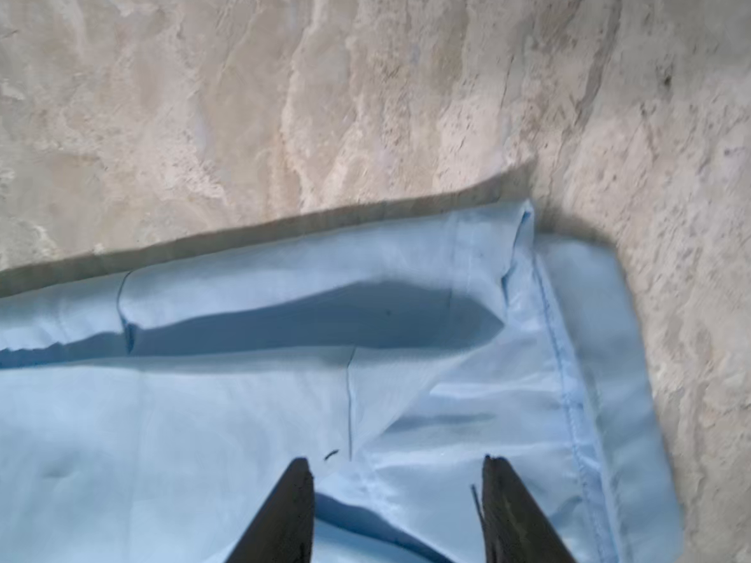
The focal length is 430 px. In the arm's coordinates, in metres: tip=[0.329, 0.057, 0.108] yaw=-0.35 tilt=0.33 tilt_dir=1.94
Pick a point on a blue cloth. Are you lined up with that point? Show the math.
Blue cloth: pixel (28, 458)
Spot straight below the gripper: (437, 321)
Error right in the picture ≈ -0.215 m
Error up in the picture ≈ -0.086 m
Picture right, in the arm's axes = (cos(yaw), sin(yaw)) = (cos(-0.35), sin(-0.35)) = (0.939, -0.343)
Picture up, in the arm's axes = (-sin(yaw), cos(yaw)) = (0.343, 0.939)
Move = error right × picture right + error up × picture up = -0.215 × (0.939, -0.343) + (-0.086) × (0.343, 0.939) = (-0.231, -0.007) m
Goal = tip + move = (0.329, 0.057) + (-0.231, -0.007) = (0.098, 0.050) m
Length of the move = √((-0.231)² + (-0.007)²) = 0.231 m
Lined up (within 0.02 m)? 0.231 ≥ 0.02, so no
